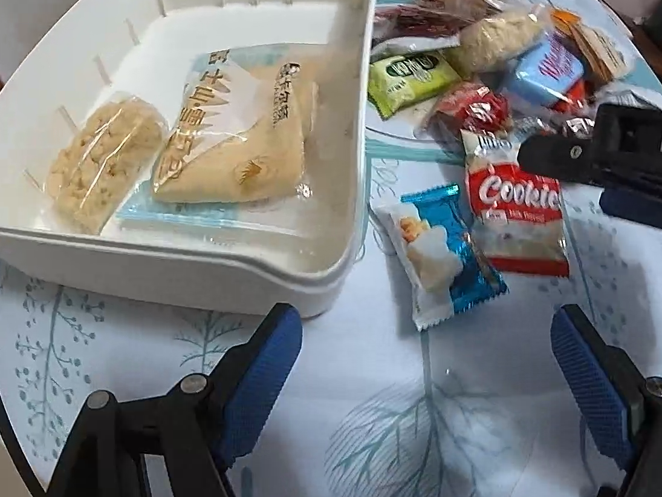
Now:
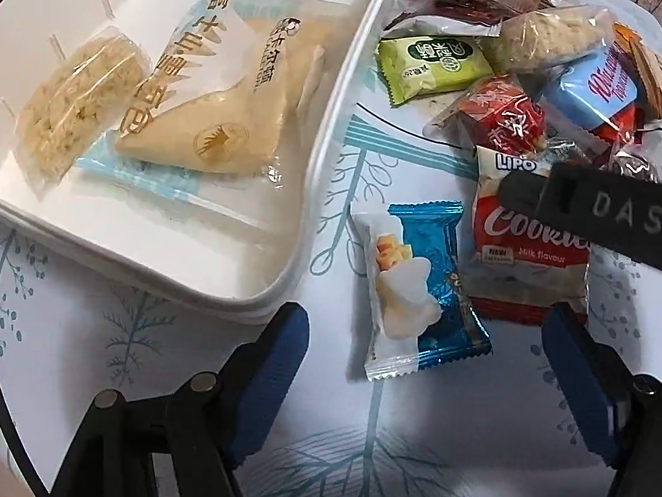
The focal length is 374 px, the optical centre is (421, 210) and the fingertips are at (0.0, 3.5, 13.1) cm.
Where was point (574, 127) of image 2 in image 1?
[533, 106]
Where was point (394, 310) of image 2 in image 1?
[426, 270]
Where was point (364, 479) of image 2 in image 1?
[431, 419]
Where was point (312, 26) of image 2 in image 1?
[307, 66]
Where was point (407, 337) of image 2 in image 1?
[440, 289]
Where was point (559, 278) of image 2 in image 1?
[543, 232]
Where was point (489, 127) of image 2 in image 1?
[463, 118]
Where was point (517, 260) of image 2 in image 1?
[509, 220]
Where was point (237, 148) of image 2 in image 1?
[272, 174]
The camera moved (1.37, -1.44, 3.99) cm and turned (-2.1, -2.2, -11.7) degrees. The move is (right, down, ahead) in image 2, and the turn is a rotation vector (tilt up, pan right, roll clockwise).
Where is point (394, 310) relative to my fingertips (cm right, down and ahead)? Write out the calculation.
In image 1: (426, 270)
Lens distortion: small
Corrected for the turn = (426, 270) rotated by (2.1, 2.2, 11.7) degrees = (429, 257)
Shift in y = 257 - 310 = -53 px
Pixels from centre = 257 - 210 = 47 px
Depth = (focal length × move down - pixels from centre × move ahead) / shift = (374 × (-1.44) - 47 × 3.99) / (-53) = (-538.56 - 187.53) / (-53) = -726.09 / (-53) = 13.7 cm
Right of the camera = (x - centre x) × depth / focal length = (394 - 421) × 13.7 / 374 = -1.0 cm
Down from the camera = (y - centre y) × depth / focal length = (310 - 210) × 13.7 / 374 = 3.7 cm
From the fingertips = (right, down, depth) - fingertips = (-1.0, 3.7, 13.7) - (0.0, 3.5, 13.1) = (-1.0, 0.2, 0.6) cm
Would the fingertips close on that exact spot? maybe
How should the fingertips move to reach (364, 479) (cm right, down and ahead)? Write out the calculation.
In image 1: (431, 419)
Lens distortion: too large to triangulate
Depth by eye ≈ 11.7 cm
Right of the camera ≈ -2.2 cm
Down from the camera ≈ 10.5 cm
From the fingertips = (right, down, depth) - fingertips = (-2.2, 10.5, 11.7) - (0.0, 3.5, 13.1) = (-2.2, 7.0, -1.4) cm
Would the fingertips close on that exact spot? no
